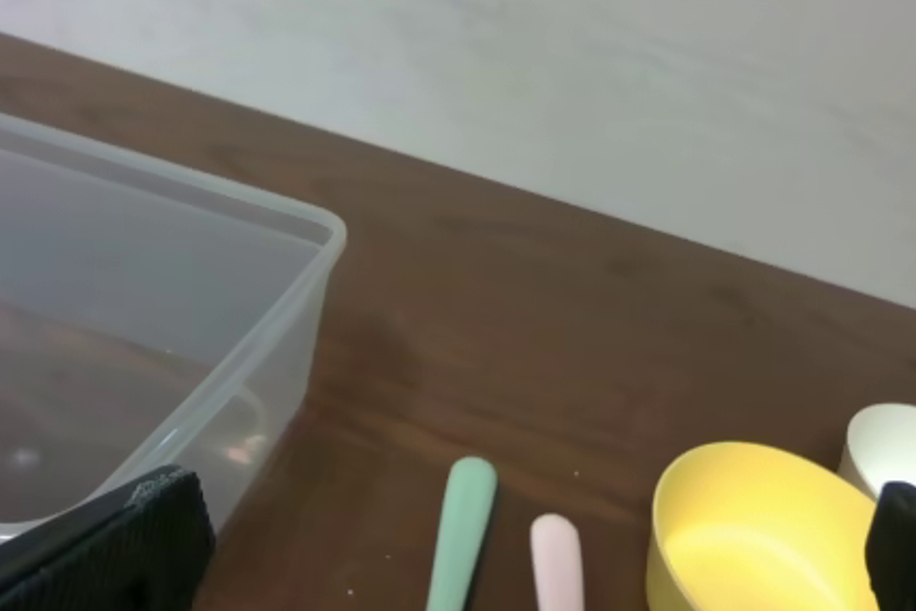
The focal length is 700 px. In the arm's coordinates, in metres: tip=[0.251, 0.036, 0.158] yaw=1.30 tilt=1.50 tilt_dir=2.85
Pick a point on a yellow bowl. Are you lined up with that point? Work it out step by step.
Yellow bowl: pixel (759, 584)
Where the gripper would land if lowered vertically: below the image
Gap right in the image ≈ 0.138 m
Gap up in the image ≈ 0.142 m
Image right, in the arm's axes = (cos(yaw), sin(yaw)) = (cos(1.30), sin(1.30)) = (0.267, 0.964)
Image up, in the arm's axes = (-sin(yaw), cos(yaw)) = (-0.964, 0.267)
Move = gap right * image right + gap up * image up = 0.138 * (0.267, 0.964) + 0.142 * (-0.964, 0.267) = (-0.100, 0.171) m
New position = tip + move = (0.251, 0.036) + (-0.100, 0.171) = (0.151, 0.207) m
Length of the move = sqrt((-0.100)^2 + 0.171^2) = 0.198 m
Lined up (within 0.02 m)? 0.198 >= 0.02, so no
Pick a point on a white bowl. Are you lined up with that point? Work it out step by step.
White bowl: pixel (910, 445)
Where the gripper would land if lowered vertically: below the image
Gap right in the image ≈ 0.245 m
Gap up in the image ≈ 0.228 m
Image right, in the arm's axes = (cos(yaw), sin(yaw)) = (cos(1.30), sin(1.30)) = (0.267, 0.964)
Image up, in the arm's axes = (-sin(yaw), cos(yaw)) = (-0.964, 0.267)
Move = gap right * image right + gap up * image up = 0.245 * (0.267, 0.964) + 0.228 * (-0.964, 0.267) = (-0.154, 0.297) m
New position = tip + move = (0.251, 0.036) + (-0.154, 0.297) = (0.097, 0.333) m
Length of the move = sqrt((-0.154)^2 + 0.297^2) = 0.335 m
Lined up (within 0.02 m)? 0.335 >= 0.02, so no
